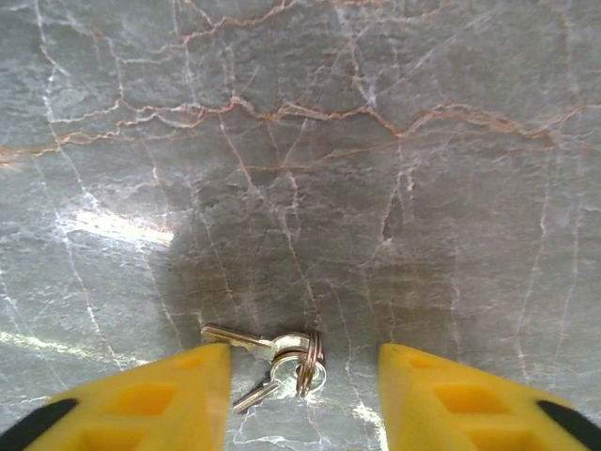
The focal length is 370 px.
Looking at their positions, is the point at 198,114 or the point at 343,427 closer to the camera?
the point at 198,114

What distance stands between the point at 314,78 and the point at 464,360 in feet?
0.25

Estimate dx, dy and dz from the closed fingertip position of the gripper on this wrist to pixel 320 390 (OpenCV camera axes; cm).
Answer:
(0.4, 0.9, 0.4)

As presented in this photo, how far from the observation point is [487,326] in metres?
0.09

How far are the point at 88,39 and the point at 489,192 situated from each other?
85mm

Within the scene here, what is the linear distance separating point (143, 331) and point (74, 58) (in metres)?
0.06

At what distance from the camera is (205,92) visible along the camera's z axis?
71 mm

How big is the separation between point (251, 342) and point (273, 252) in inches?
1.00

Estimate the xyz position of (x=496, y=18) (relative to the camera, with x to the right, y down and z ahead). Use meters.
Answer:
(0.035, -0.037, 0.065)

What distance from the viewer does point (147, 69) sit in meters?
0.07

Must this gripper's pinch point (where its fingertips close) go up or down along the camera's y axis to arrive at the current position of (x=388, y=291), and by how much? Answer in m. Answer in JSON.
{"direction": "up", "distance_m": 0.019}

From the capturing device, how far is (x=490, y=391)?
6.7 centimetres

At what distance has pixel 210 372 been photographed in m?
0.08

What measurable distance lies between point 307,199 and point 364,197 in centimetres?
1.2

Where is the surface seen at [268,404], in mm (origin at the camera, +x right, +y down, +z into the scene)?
(-10, 49, 99)

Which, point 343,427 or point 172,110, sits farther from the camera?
point 343,427

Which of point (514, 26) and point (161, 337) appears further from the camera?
point (161, 337)

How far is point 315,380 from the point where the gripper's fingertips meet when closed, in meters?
0.007

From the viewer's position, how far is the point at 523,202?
78mm

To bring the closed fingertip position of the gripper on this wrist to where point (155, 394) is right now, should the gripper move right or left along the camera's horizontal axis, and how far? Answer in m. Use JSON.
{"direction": "left", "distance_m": 0.030}

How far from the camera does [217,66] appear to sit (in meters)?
0.07

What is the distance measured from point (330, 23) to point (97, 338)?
91mm

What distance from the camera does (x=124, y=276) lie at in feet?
0.28

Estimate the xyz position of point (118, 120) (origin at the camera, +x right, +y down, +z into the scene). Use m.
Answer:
(-0.037, -0.020, 0.073)

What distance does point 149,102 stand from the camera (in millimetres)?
72
